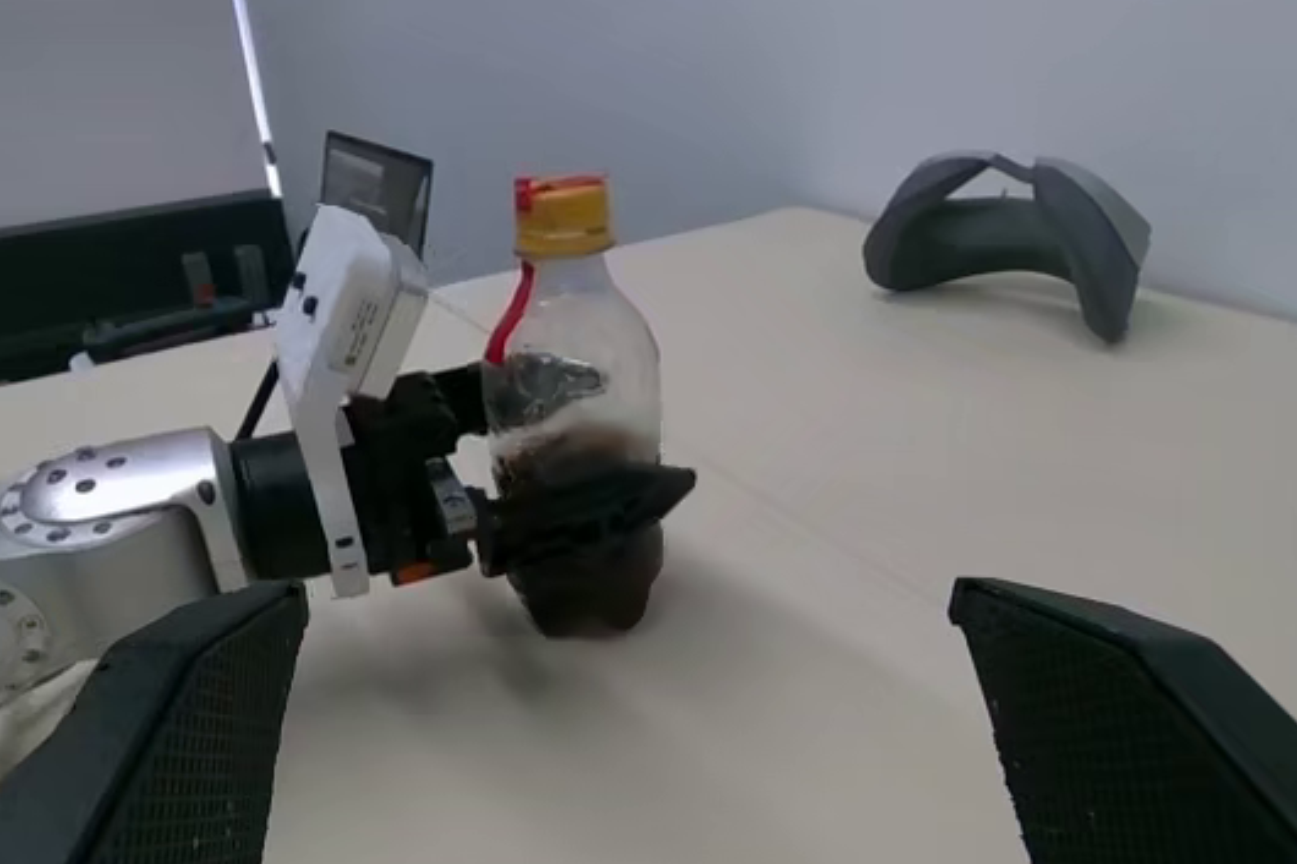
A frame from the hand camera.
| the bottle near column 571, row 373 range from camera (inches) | 11.9 |
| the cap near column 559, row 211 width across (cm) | 2.8 |
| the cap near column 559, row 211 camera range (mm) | 291 |
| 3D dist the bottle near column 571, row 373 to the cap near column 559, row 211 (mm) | 48 |
